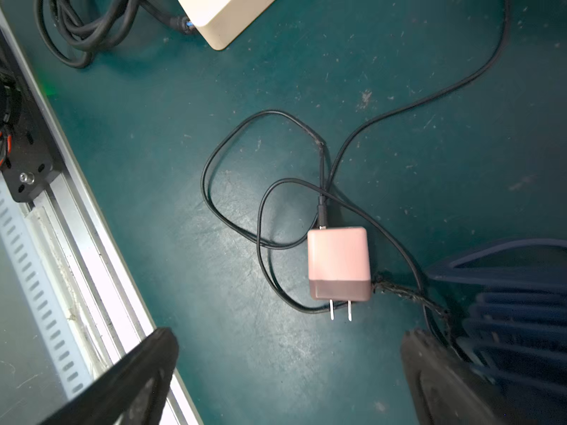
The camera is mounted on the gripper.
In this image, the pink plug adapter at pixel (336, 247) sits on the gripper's right.
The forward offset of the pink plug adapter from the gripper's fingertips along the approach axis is 7.3 cm.
